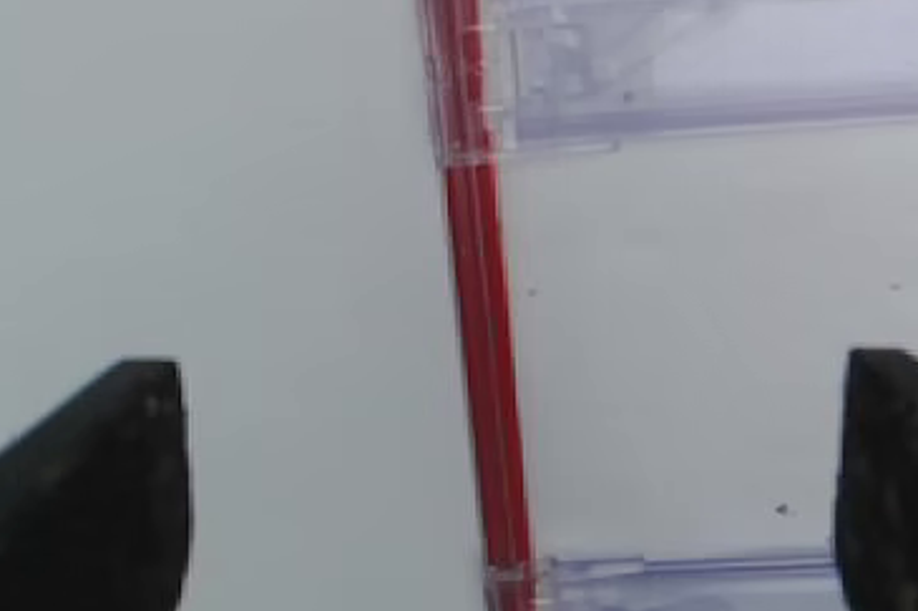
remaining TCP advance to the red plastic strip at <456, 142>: 13.1 cm
